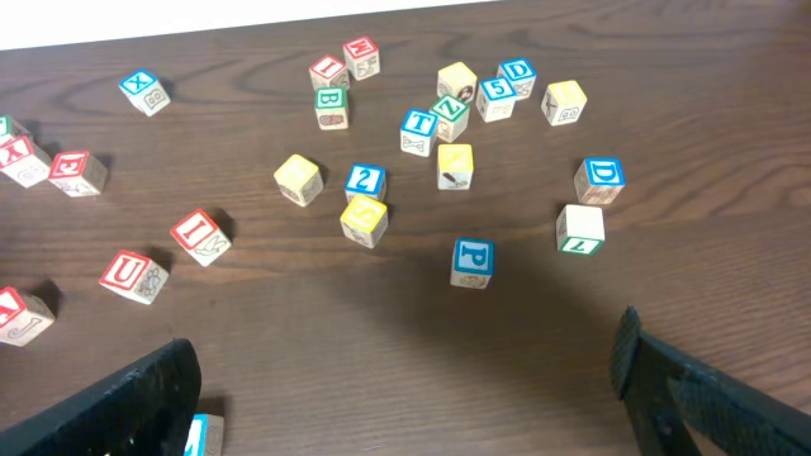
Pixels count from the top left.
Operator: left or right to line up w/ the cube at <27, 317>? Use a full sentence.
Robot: Compared with the jaws, the cube at <27, 317> is off to the left.
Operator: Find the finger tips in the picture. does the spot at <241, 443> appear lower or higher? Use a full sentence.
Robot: In the picture, the spot at <241, 443> appears lower than the finger tips.
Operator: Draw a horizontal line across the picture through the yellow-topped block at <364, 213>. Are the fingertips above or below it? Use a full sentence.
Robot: In the picture, the fingertips are below the yellow-topped block at <364, 213>.
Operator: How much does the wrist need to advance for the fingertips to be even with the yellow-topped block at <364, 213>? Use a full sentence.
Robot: Along the gripper's pointing direction, the yellow-topped block at <364, 213> lies ahead of the fingertips by 24.2 cm.
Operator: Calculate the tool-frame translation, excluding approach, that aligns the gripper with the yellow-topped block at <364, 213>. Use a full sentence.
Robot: To line the gripper up with the yellow-topped block at <364, 213> in its own frame, it should move 3.2 cm left and 6.1 cm down.
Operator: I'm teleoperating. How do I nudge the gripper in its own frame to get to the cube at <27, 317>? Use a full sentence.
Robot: The fingertips will meet the cube at <27, 317> after a gripper-frame move of 28.3 cm left, 11.9 cm down and 17.7 cm forward.
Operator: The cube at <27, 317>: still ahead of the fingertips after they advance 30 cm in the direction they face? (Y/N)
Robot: N
